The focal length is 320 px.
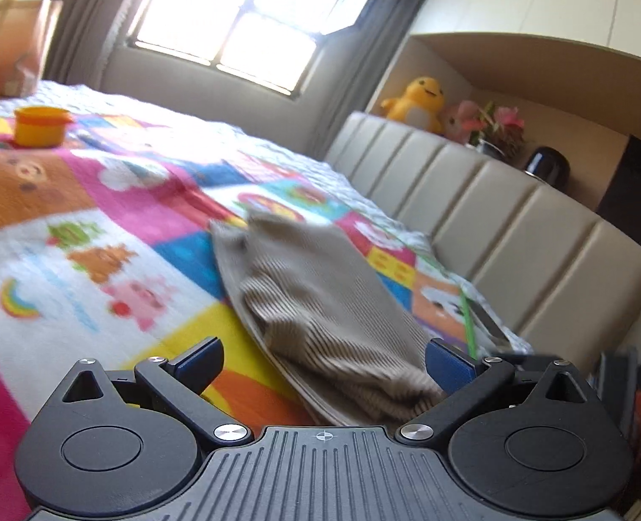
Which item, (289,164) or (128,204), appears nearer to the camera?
(128,204)

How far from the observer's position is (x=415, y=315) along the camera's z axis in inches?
16.40

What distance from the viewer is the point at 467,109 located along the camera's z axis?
126.5 centimetres

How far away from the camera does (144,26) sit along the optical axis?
56.17 inches

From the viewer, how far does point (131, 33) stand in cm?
138.5

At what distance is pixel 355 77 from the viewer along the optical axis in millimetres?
1912

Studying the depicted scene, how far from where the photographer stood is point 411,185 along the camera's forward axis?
93.2 centimetres

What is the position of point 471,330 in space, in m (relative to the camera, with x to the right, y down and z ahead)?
(0.236, 0.109, 0.446)

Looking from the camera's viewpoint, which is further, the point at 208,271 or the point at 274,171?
the point at 274,171

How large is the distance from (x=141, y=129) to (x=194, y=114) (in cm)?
138.8

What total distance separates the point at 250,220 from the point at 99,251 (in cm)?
16.1

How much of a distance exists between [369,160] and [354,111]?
3.525 feet

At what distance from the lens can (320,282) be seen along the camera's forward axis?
29.7cm

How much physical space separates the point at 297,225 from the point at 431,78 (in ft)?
4.348

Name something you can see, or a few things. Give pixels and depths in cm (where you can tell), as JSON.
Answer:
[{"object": "bright patchwork cartoon blanket", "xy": [110, 255], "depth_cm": 23.3}, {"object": "small yellow plastic cup", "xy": [41, 126]}, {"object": "yellow stuffed toy", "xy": [419, 103], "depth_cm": 128.4}, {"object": "padded cream headboard", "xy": [491, 221], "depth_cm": 66.5}]

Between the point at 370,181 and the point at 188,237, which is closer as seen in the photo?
the point at 188,237

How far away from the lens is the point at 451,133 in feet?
4.514

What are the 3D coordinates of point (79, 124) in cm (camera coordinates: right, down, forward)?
(-53.3, -30.3, 50.1)
